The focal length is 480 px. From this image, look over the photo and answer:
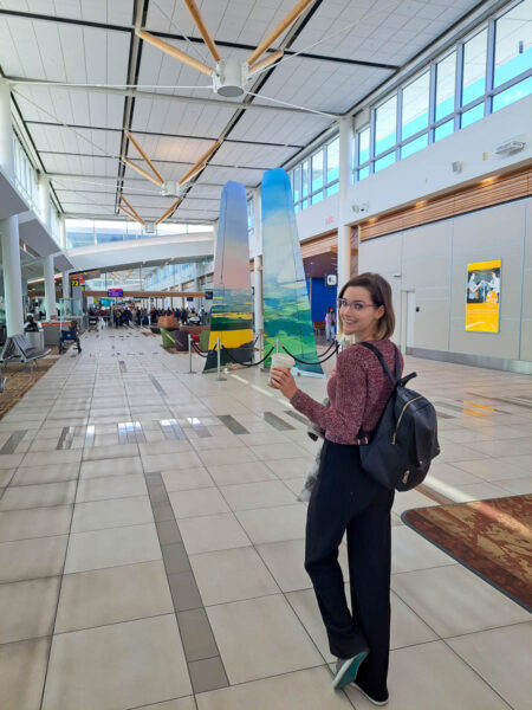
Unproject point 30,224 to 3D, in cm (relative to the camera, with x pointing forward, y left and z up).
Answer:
(1895, 935, 518)

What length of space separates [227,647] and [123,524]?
5.43ft

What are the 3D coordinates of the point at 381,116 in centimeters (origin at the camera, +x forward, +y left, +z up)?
(1745, -421, 870)

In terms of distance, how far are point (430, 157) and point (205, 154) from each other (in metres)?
11.9

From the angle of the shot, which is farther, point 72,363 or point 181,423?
point 72,363

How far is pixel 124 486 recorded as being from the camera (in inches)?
177

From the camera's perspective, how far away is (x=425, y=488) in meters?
4.46

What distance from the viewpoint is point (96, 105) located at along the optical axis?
1761 cm

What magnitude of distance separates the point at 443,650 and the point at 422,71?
16.8 meters

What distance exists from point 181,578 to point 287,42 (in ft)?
47.7

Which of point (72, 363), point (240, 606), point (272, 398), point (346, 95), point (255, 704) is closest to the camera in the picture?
point (255, 704)

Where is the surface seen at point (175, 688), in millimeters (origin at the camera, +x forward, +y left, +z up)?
(2084, 394, -1451)

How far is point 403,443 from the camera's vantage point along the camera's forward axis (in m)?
1.74

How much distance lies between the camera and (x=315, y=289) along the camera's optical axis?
32844mm

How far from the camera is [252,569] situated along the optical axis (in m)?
3.04

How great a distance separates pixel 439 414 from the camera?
7516mm

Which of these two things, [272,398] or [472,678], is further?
[272,398]

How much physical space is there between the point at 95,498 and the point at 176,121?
18.7 meters

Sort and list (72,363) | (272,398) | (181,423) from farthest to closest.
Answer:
1. (72,363)
2. (272,398)
3. (181,423)

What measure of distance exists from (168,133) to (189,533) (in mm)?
20622

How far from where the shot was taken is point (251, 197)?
104 feet

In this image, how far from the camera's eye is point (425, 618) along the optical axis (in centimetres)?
256

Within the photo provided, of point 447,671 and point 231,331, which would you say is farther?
point 231,331
